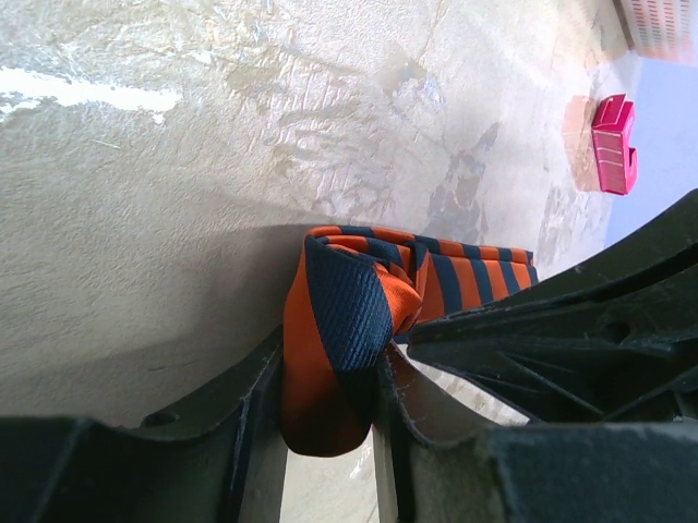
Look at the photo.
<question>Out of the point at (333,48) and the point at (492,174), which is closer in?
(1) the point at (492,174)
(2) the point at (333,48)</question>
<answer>2</answer>
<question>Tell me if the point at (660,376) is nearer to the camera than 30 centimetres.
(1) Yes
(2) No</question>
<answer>1</answer>
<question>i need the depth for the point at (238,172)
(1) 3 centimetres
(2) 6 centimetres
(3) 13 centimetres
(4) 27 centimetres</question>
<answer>3</answer>
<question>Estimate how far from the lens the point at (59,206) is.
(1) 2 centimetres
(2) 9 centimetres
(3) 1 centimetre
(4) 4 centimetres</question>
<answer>2</answer>
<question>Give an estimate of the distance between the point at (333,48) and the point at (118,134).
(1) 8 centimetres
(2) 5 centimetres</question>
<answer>1</answer>
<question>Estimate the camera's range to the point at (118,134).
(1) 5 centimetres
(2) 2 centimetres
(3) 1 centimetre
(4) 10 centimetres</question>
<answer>4</answer>
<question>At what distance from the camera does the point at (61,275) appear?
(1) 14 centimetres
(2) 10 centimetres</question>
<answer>2</answer>
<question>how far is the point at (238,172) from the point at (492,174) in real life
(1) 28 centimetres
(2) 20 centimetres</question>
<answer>2</answer>
